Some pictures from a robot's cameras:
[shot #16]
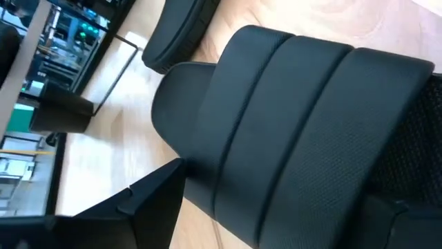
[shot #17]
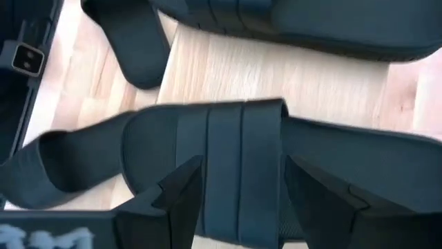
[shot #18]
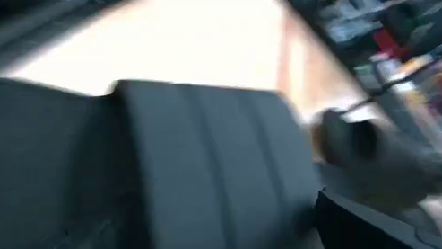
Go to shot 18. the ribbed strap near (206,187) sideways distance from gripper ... 8 millimetres to the left
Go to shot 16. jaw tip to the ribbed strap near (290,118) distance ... 36 millimetres
